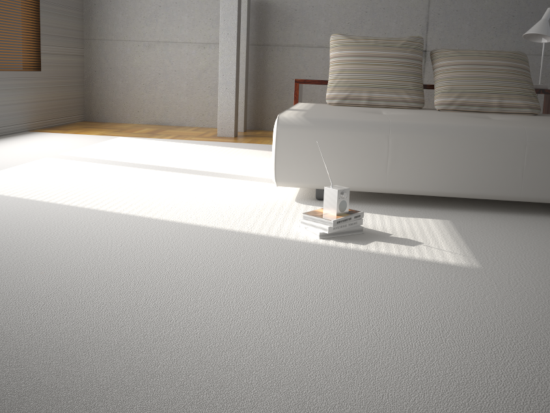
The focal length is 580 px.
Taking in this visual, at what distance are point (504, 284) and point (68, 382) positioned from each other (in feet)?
5.27

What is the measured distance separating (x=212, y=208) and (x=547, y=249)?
5.72 feet

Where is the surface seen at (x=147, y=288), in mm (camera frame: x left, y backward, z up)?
(456, -2102, -289)

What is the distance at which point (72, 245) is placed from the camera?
254 cm

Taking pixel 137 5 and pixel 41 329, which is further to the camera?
pixel 137 5

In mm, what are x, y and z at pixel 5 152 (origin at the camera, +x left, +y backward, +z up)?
(2310, -4947, 468)

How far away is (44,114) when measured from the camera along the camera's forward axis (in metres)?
6.71

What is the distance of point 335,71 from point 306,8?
108 inches

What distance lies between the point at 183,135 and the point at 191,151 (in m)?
1.23

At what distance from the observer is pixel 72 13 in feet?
23.3

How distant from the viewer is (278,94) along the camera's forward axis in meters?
7.32

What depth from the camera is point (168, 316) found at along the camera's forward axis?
1.88 metres

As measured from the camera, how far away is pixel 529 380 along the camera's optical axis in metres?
1.57

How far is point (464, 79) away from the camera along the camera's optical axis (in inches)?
174

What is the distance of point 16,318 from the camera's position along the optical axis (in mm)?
1832

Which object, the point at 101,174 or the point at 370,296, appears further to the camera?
the point at 101,174

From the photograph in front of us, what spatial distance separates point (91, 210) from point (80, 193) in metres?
0.42

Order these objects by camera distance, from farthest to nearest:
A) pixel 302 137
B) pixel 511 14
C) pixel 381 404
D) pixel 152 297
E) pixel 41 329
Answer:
pixel 511 14, pixel 302 137, pixel 152 297, pixel 41 329, pixel 381 404

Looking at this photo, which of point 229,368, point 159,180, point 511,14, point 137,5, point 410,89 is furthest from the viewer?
point 137,5

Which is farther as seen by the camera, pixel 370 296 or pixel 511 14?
pixel 511 14

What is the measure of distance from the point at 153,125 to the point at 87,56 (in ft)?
4.21

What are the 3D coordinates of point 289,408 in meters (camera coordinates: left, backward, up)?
(-0.03, -1.41, -0.47)

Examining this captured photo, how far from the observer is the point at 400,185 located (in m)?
3.40
